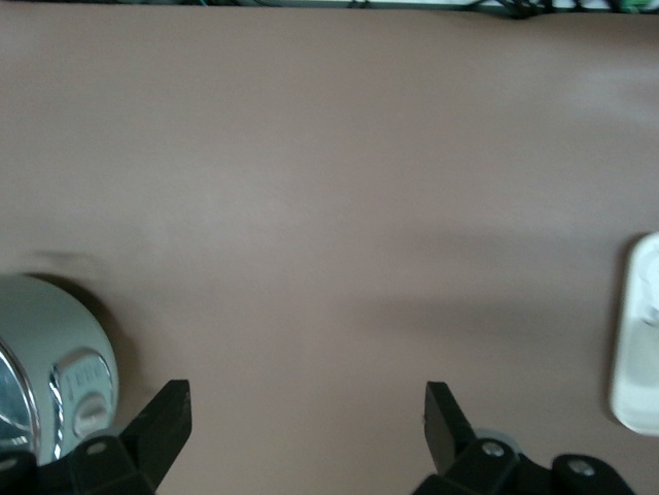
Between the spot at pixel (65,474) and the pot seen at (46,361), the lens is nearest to the spot at pixel (65,474).
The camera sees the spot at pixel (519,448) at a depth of 0.46 m.
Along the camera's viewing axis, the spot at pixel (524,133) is 0.44 m out.
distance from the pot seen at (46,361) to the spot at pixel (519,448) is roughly 0.50 m
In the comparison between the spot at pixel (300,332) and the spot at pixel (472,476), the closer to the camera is the spot at pixel (472,476).
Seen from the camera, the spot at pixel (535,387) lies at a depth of 0.45 m.
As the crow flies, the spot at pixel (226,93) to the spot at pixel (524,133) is 0.34 m.
